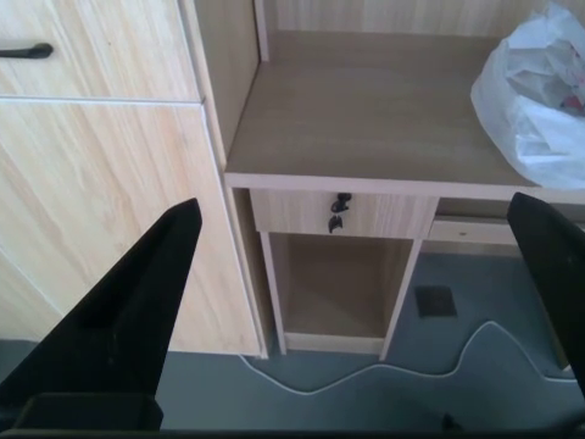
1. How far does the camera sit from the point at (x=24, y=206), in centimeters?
61.4
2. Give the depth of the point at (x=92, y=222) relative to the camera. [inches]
24.8
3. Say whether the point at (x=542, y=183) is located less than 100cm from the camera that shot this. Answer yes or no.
Yes.
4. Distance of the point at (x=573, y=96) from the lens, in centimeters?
62.7
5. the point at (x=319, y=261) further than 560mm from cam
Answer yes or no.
Yes.
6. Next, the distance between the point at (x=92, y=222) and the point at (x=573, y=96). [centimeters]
79.0
